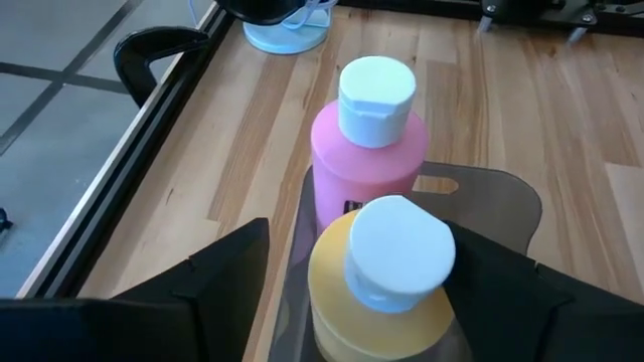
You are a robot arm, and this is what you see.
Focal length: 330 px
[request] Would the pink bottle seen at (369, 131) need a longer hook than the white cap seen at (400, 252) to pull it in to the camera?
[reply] yes
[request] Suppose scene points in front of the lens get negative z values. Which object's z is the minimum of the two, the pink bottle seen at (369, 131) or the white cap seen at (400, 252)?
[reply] the pink bottle
